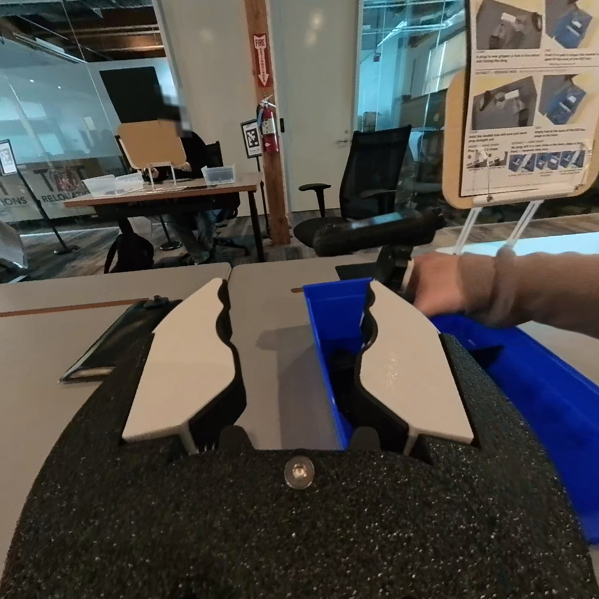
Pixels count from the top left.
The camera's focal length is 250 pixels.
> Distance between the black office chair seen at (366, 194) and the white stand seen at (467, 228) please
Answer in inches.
33.2 inches
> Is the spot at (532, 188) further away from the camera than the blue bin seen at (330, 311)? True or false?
true
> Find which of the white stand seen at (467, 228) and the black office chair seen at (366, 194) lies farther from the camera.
the black office chair
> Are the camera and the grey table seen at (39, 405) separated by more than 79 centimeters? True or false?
false
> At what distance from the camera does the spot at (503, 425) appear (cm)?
6.1 centimeters
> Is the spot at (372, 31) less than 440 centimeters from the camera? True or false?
true
